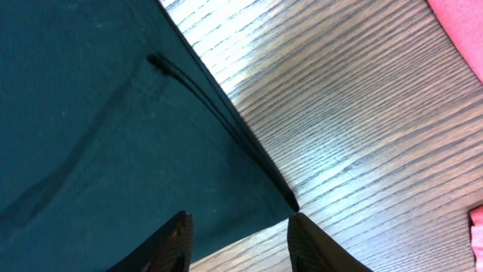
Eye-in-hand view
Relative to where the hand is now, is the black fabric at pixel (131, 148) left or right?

left

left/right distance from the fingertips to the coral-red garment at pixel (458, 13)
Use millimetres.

130 right

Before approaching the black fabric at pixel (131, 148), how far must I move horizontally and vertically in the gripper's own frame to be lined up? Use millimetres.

89 left, 22 down

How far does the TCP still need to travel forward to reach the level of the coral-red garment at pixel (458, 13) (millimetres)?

91

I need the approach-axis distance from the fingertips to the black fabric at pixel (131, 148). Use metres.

0.106

